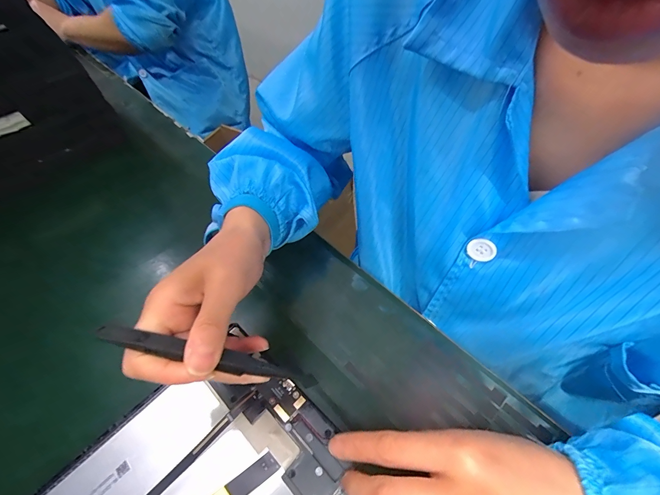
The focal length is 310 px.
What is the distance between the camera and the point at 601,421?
0.929ft

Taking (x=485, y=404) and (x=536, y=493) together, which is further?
(x=485, y=404)

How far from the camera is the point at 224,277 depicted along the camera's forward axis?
192mm

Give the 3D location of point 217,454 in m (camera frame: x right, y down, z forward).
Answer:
(-0.079, 0.146, 0.221)

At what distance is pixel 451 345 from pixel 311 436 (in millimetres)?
150

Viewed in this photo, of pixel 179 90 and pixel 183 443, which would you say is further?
pixel 179 90

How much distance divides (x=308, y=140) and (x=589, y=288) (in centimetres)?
24.7

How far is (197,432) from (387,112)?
0.928 feet

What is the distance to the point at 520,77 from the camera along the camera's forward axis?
0.577 ft

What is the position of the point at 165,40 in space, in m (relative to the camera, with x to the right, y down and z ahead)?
(-0.346, -0.434, 0.658)

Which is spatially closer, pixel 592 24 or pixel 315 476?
pixel 592 24

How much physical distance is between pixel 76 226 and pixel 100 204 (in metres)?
0.067

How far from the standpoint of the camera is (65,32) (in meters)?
0.748

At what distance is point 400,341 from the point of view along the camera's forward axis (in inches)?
12.32

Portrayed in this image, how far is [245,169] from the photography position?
0.280 m

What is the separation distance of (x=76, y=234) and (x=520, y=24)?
0.692 m

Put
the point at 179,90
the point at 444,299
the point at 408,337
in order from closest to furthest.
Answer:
1. the point at 444,299
2. the point at 408,337
3. the point at 179,90

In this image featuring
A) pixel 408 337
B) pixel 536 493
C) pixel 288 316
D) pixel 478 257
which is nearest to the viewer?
pixel 536 493

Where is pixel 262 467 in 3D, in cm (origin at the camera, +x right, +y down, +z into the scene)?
(-4.6, 15.1, 21.5)

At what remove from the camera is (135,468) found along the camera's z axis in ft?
0.722

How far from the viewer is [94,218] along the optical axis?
55.7 cm

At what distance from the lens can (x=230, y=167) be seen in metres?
0.288

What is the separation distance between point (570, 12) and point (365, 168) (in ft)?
0.643
